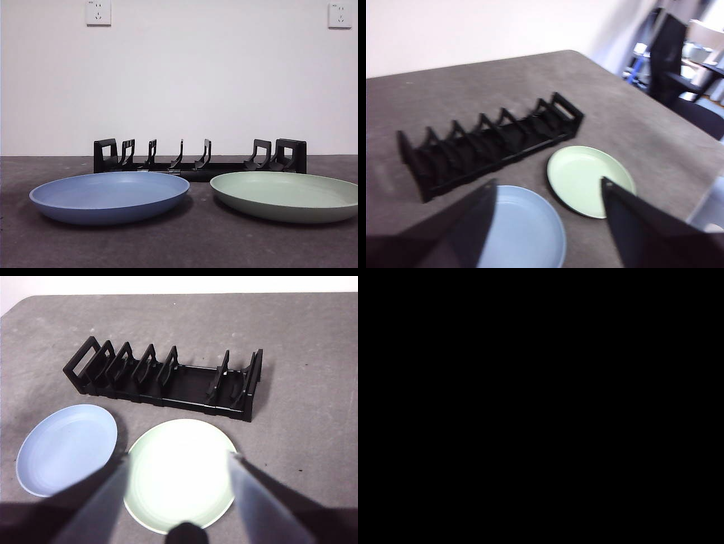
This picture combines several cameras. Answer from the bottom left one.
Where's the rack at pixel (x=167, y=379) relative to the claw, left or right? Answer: left
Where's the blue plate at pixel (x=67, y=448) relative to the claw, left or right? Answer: left
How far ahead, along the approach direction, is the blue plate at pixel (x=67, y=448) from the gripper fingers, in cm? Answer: 33.0 centimeters
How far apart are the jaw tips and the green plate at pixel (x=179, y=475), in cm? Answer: 31.1 centimeters
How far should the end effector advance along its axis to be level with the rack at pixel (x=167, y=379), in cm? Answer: 41.5 centimeters
